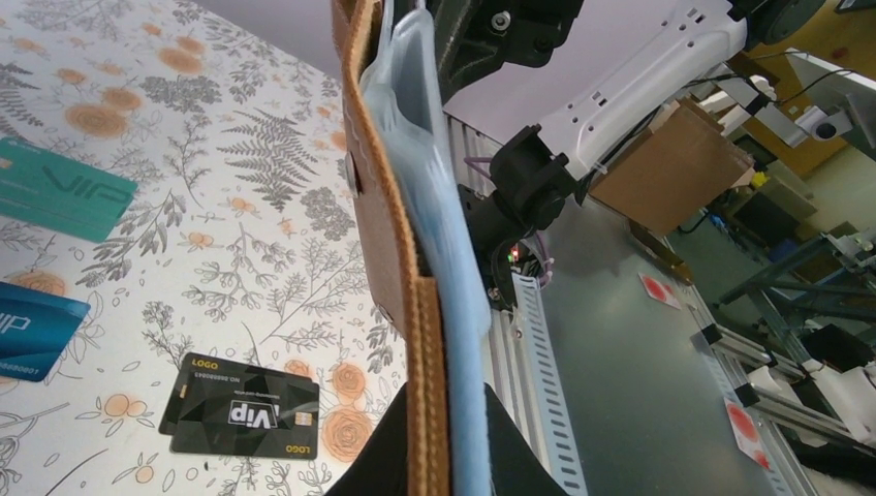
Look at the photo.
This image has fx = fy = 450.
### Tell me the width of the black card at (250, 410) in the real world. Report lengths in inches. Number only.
2.1

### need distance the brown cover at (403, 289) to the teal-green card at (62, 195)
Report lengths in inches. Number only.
14.0

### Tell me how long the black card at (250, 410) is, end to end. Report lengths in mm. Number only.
83

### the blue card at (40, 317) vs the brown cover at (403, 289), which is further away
blue card

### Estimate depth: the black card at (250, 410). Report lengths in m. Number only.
0.286

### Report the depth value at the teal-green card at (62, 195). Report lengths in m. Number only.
0.311

